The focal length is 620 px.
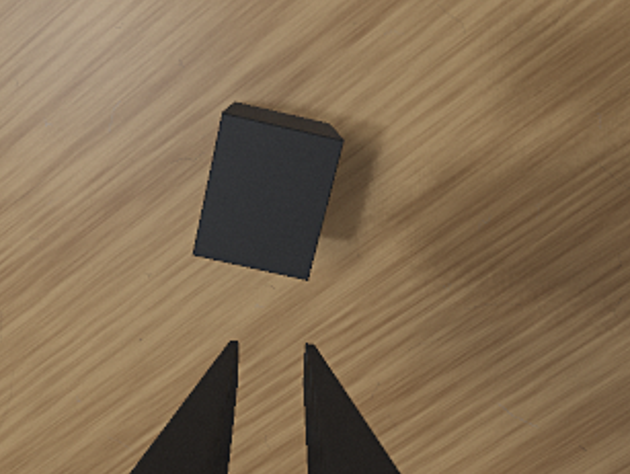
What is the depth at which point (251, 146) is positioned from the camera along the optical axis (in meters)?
0.253

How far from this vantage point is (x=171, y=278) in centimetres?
34.7

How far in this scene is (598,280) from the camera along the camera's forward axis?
0.363 m

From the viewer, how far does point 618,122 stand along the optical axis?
338 mm
